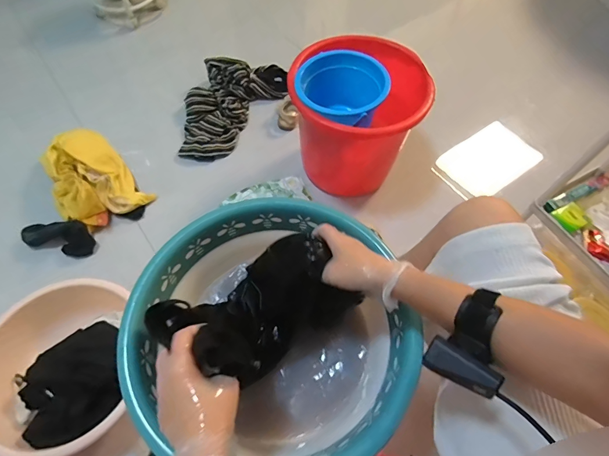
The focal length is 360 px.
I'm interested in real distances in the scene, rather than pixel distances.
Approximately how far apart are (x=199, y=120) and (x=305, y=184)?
15.47 inches

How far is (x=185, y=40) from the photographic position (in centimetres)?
187.7

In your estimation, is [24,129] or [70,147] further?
[24,129]

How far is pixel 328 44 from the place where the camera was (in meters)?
0.883

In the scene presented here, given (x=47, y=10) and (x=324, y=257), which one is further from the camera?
(x=47, y=10)

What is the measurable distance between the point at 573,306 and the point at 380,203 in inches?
27.38

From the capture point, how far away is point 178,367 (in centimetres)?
35.8

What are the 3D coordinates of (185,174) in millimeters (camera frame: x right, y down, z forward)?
(-352, -157, 1071)

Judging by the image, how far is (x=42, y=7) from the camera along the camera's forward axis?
156.8 cm

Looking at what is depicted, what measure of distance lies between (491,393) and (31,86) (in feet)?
6.832

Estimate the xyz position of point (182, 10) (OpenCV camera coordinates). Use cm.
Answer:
(-62.6, -111.6, 185.3)

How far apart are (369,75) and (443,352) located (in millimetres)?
661

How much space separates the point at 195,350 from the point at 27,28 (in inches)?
75.46

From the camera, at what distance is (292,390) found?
524mm

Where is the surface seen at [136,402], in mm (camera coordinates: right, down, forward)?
(-192, 200, 414)

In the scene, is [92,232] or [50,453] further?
[92,232]

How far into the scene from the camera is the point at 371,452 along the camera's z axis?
15.51 inches

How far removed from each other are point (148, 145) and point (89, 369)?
1397 mm

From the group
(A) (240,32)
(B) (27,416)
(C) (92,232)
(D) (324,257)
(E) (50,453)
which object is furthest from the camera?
(A) (240,32)

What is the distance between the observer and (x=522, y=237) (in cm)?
43.5

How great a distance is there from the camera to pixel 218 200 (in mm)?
1010

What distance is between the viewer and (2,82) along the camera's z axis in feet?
5.202

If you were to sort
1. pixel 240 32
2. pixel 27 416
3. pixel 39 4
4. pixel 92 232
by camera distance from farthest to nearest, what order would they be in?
pixel 240 32 > pixel 39 4 > pixel 92 232 > pixel 27 416
